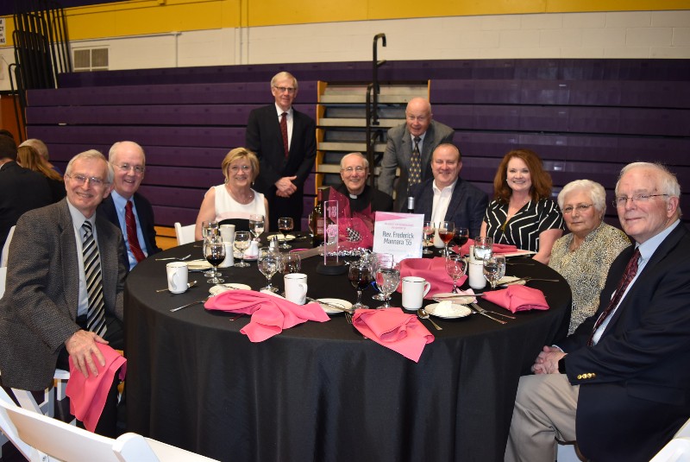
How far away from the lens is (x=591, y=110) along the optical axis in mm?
5930

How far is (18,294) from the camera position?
1994 mm

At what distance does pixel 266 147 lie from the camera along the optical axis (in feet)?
16.2

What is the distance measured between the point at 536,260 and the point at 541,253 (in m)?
0.34

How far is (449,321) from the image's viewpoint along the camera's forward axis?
171 cm

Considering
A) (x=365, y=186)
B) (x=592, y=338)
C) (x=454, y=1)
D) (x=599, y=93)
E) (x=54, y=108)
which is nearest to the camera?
(x=592, y=338)

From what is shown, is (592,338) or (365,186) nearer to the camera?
(592,338)

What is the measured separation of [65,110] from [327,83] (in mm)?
4591

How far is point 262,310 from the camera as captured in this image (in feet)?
5.43

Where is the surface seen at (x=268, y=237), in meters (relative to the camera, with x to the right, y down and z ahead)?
(-0.47, 0.04, 3.28)

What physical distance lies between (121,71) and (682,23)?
8044 mm

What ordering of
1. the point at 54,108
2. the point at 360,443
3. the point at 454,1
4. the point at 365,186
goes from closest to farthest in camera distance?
the point at 360,443 < the point at 365,186 < the point at 454,1 < the point at 54,108

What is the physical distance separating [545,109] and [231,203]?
13.1 ft

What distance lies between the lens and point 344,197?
2.56m

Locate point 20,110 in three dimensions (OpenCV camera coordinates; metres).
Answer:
(-6.19, -2.28, 10.09)

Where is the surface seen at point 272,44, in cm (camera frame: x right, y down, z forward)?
(-112, -287, 815)

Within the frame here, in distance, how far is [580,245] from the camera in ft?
8.65

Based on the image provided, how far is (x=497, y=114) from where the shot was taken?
6.21m

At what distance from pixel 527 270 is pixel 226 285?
55.6 inches

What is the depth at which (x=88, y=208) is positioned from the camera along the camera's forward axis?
232cm

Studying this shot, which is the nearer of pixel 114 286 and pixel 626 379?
pixel 626 379

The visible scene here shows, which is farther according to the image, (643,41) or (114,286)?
(643,41)

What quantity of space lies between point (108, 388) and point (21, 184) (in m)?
2.77
